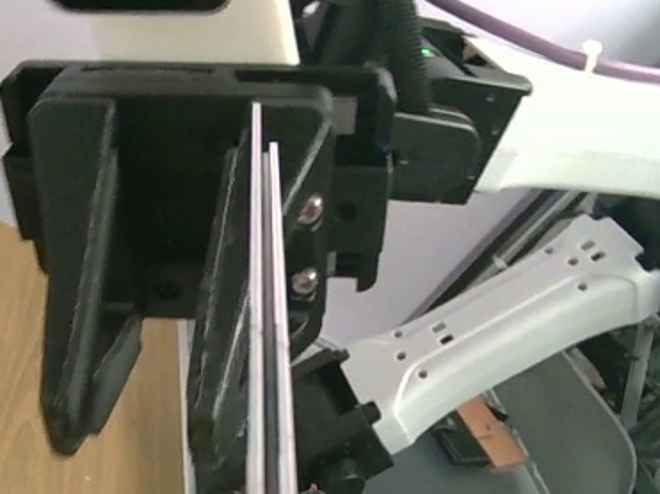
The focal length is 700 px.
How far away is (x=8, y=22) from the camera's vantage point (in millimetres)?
551

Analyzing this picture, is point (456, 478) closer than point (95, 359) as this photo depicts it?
No

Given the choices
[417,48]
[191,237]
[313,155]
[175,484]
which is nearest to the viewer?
[313,155]

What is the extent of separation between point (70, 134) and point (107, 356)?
49 millimetres

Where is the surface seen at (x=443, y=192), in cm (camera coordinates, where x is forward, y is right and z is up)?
(28.4, 4.5, 2.1)

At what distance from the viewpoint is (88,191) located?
141 mm

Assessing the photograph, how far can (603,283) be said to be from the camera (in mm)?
426

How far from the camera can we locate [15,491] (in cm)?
39.7

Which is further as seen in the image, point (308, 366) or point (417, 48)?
point (308, 366)

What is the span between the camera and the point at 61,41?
0.57m

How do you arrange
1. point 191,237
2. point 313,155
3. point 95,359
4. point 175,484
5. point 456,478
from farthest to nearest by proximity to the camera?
point 456,478, point 175,484, point 191,237, point 313,155, point 95,359

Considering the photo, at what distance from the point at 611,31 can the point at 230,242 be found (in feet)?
2.12

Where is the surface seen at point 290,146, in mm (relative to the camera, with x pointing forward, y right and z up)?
(152, -9, 22)

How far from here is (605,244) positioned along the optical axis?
17.37 inches

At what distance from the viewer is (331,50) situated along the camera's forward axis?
0.27 metres

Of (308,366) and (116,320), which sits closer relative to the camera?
(116,320)

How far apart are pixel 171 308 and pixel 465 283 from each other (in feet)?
2.12

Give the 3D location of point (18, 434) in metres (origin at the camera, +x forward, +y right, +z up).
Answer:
(0.431, -0.202, -0.122)

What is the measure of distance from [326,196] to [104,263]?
54mm

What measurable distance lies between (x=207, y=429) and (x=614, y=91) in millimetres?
289

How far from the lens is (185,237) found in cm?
17.7

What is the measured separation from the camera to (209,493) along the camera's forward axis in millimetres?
494

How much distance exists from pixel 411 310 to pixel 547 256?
39.5 cm
